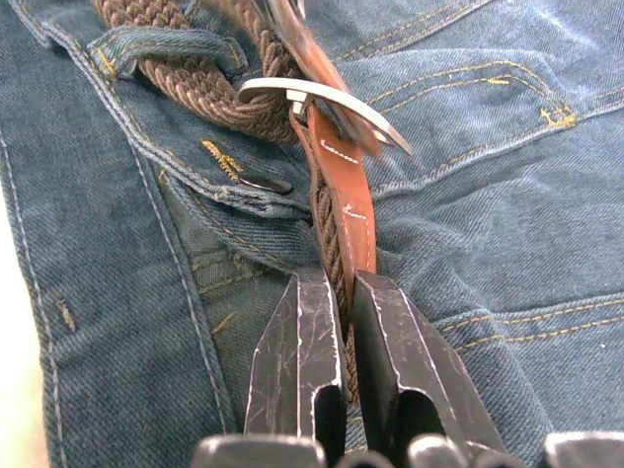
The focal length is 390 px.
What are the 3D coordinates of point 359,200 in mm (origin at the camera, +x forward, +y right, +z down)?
(106, 13, -9)

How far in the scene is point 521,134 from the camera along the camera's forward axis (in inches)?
6.12

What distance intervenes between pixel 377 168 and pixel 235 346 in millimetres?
78

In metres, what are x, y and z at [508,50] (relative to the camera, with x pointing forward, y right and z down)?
(0.175, 0.090, -0.083)

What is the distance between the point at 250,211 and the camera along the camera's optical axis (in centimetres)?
11.7

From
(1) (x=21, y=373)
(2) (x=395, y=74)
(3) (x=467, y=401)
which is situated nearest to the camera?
(3) (x=467, y=401)

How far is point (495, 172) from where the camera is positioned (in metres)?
0.14

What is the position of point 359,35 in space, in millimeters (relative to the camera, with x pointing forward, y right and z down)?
(174, 22, -90)

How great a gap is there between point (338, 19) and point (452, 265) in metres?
0.13

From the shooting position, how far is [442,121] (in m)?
0.15

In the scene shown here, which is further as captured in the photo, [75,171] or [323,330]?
[75,171]

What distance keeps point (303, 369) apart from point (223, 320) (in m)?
0.06

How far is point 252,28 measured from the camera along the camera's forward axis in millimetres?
116

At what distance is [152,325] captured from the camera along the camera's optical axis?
104mm

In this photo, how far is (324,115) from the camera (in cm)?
10.8

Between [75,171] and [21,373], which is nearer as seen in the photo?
[21,373]

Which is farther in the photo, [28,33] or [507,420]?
[28,33]

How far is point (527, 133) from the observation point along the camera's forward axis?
15.6 cm

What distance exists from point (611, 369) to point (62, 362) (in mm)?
157

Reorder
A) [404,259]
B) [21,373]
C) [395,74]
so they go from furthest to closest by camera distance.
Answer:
1. [395,74]
2. [404,259]
3. [21,373]

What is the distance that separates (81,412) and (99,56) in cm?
10.6

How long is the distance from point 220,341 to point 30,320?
0.160 feet

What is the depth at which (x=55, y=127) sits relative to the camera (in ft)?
0.43
